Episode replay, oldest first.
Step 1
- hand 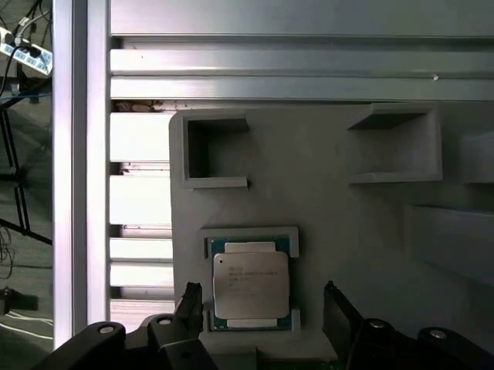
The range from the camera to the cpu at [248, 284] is 172 millimeters.
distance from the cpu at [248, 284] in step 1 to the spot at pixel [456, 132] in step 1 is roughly 153 millimeters
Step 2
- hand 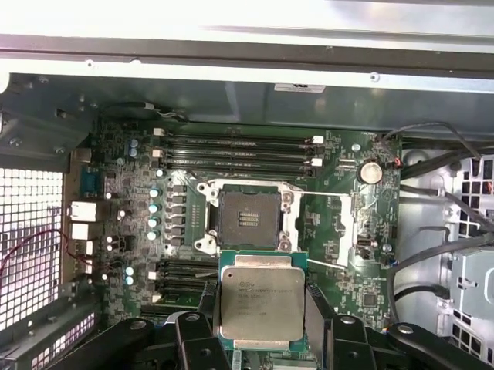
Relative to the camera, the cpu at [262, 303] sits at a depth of 154 millimeters.
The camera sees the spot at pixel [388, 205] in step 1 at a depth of 184 millimeters.
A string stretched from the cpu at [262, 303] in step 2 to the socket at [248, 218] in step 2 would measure 145 millimeters.
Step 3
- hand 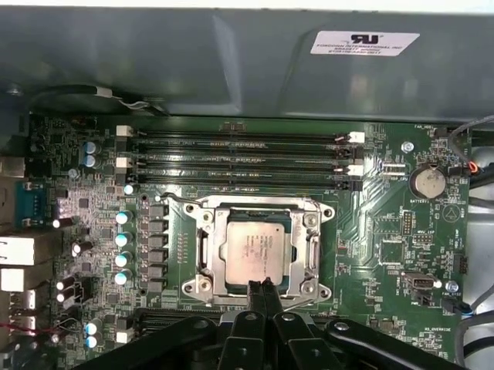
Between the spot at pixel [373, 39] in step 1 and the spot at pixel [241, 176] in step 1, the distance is 119 millimeters.
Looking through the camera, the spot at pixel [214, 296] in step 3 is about 213 millimeters away.
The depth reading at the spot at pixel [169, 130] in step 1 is 188 millimeters.
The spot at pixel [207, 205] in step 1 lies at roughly 186 millimeters from the camera.
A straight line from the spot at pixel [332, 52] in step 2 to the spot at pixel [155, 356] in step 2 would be 146 millimeters long.
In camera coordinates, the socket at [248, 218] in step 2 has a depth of 296 millimeters.
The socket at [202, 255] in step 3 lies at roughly 209 millimeters from the camera.
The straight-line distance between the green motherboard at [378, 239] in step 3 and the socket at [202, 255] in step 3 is 122 millimeters.
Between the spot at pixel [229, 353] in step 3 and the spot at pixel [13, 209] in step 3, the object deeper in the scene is the spot at pixel [13, 209] in step 3.
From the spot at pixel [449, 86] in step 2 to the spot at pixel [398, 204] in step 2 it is 170 millimeters.
